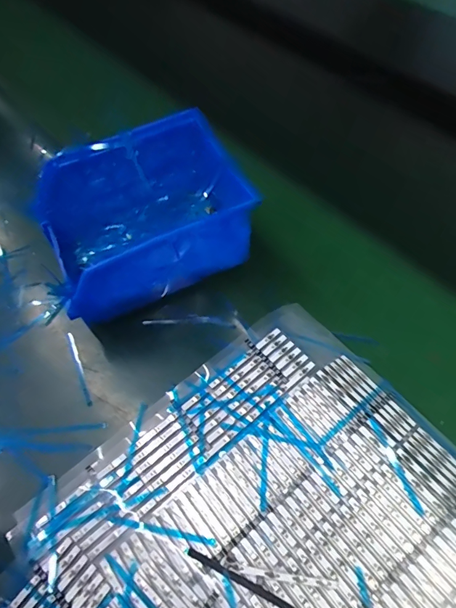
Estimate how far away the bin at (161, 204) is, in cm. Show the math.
Edges: (54, 251), (252, 184)
Actual span ≈ 15.4 cm
Span in the image = √((252 - 54)² + (251 - 184)²) = 209 px
Focal length ≈ 420 px
Depth = focal length × actual span / span in the image = 420 × 15.4 / 209 = 30.9 cm
